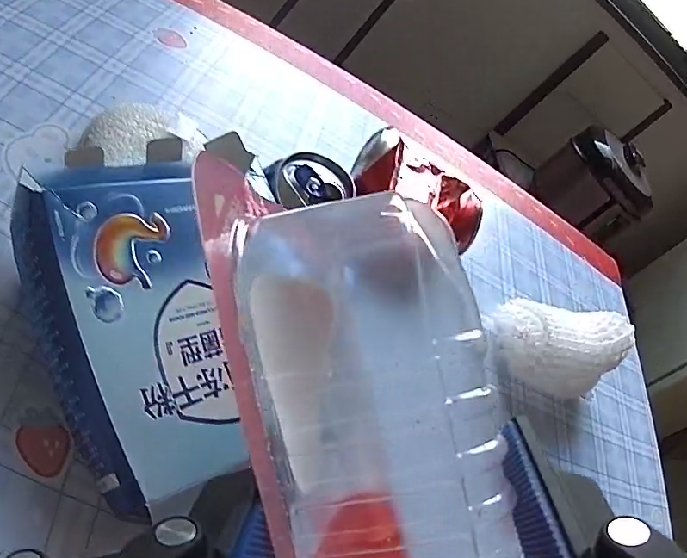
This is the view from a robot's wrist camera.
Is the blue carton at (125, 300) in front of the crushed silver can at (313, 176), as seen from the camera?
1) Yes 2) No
1

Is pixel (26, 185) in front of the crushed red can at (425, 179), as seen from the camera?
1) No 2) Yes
2

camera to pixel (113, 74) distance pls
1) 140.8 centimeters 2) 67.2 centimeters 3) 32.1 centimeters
3

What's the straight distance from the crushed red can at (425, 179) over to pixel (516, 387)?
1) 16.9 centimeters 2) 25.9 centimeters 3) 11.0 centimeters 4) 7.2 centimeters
1

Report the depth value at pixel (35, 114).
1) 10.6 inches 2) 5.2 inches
1

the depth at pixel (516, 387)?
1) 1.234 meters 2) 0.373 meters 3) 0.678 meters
2

